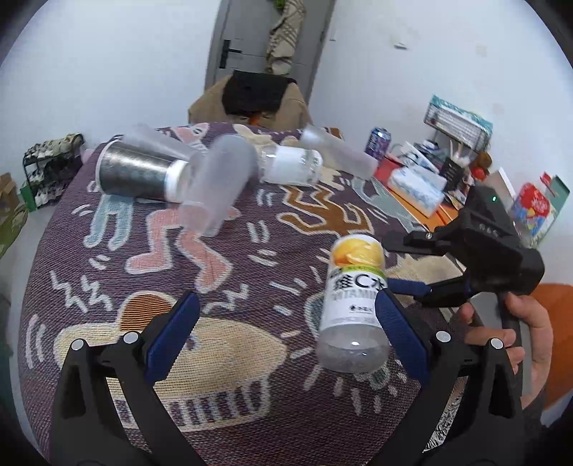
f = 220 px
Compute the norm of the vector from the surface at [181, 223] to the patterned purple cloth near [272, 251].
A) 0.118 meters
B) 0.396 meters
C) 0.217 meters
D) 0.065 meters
A) 0.118 meters
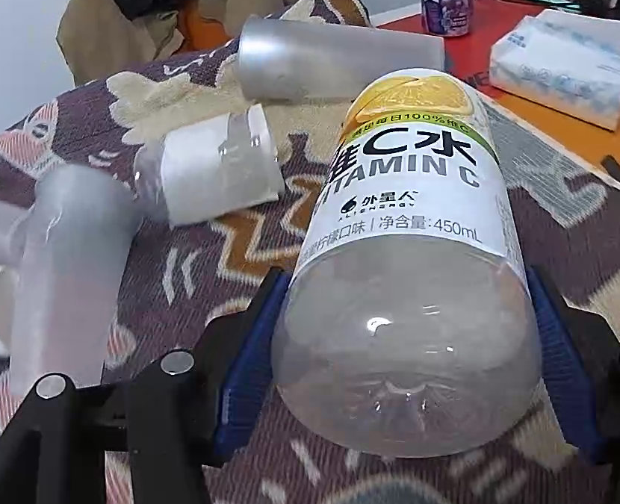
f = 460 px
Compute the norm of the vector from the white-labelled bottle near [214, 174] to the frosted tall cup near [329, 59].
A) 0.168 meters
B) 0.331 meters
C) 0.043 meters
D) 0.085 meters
A) 0.168 meters
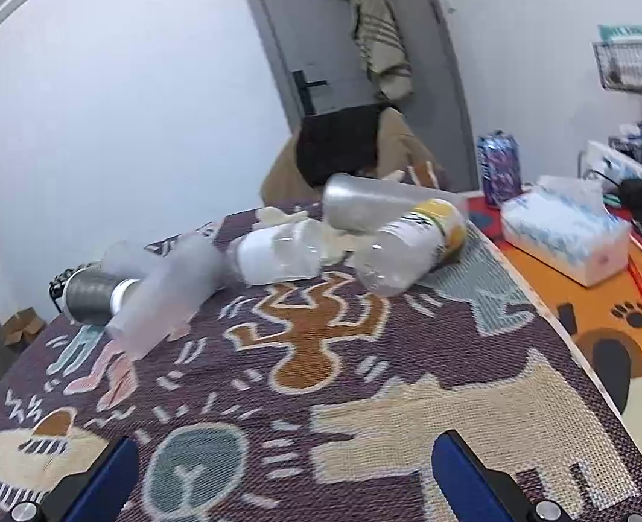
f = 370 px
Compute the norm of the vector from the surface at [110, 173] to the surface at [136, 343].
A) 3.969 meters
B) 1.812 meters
B) 1.812 meters
